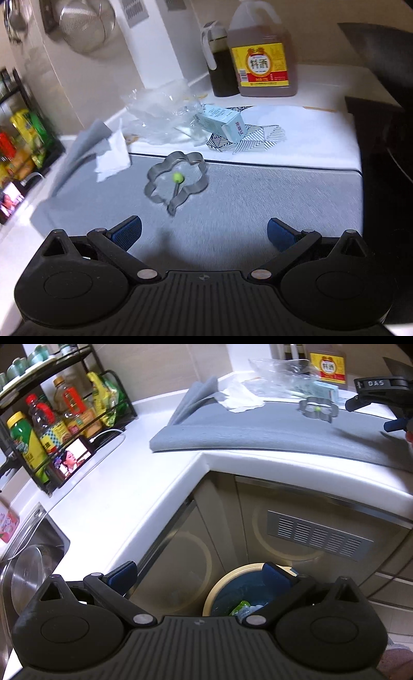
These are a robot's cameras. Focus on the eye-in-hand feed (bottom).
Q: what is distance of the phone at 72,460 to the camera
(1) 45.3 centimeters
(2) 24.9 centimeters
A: 1
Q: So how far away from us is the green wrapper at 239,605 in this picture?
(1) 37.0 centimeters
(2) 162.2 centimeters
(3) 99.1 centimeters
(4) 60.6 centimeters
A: 4
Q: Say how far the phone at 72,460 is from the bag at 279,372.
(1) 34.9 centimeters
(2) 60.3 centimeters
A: 2
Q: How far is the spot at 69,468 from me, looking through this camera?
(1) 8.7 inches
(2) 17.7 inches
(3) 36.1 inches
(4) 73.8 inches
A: 2
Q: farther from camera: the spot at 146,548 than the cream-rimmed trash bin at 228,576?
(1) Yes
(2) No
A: 2
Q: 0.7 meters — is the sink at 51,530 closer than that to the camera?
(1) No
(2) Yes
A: 2
